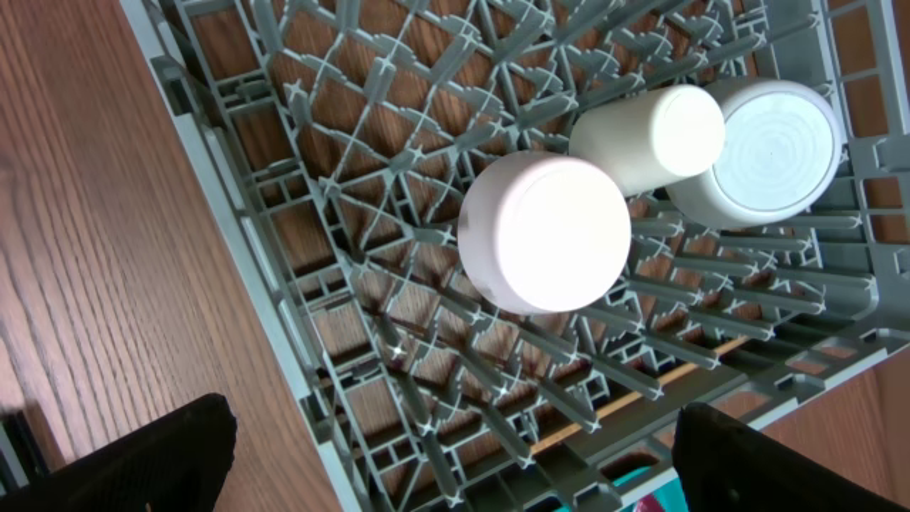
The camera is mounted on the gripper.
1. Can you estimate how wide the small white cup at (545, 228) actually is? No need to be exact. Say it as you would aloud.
Four inches
